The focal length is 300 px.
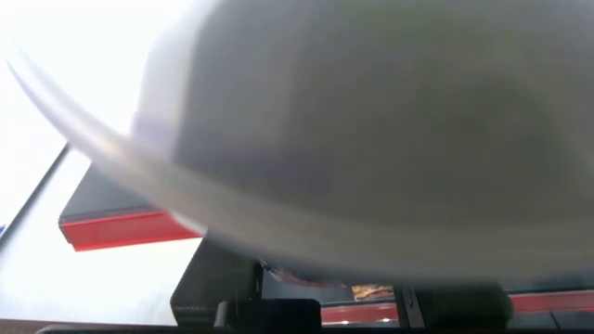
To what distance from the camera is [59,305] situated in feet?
4.041

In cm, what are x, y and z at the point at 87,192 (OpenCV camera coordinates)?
(-26.2, 3.0, 37.9)

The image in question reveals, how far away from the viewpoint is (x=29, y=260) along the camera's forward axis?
1.387 metres

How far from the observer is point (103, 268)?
1.322 metres

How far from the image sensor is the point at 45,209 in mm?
1558

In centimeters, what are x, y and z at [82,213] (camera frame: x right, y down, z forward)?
(-25.4, 5.4, 35.8)

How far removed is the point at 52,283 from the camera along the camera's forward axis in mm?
1299

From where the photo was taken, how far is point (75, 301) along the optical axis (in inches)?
48.69

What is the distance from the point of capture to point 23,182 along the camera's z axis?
149.4 centimetres

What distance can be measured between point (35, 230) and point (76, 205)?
5.021 feet

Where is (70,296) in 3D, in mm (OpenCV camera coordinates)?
(-941, 527, 1252)

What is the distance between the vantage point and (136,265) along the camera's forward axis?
130.4cm

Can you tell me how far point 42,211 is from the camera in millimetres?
1553
